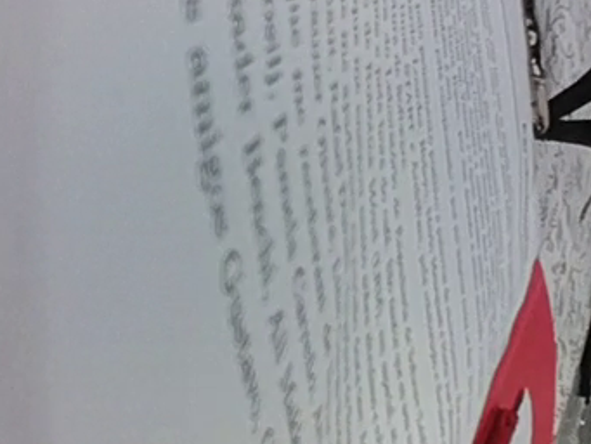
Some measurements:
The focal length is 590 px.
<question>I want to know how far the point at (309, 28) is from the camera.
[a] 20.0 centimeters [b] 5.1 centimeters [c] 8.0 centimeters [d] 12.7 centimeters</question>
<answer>d</answer>
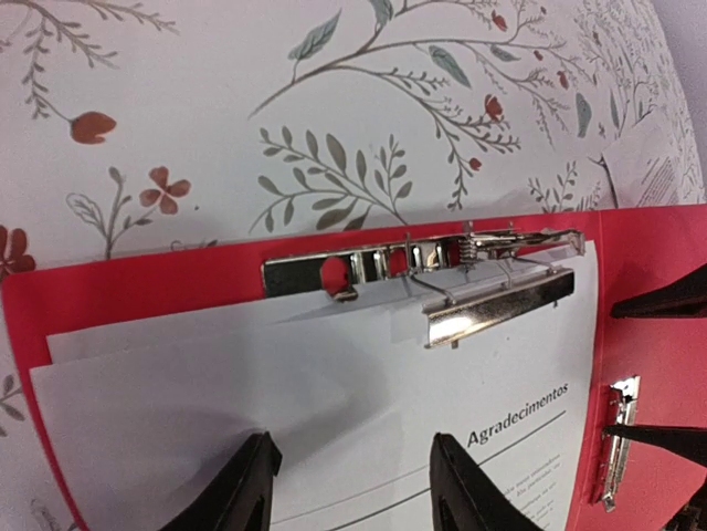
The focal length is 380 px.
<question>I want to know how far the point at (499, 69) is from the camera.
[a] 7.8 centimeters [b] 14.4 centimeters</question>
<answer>b</answer>
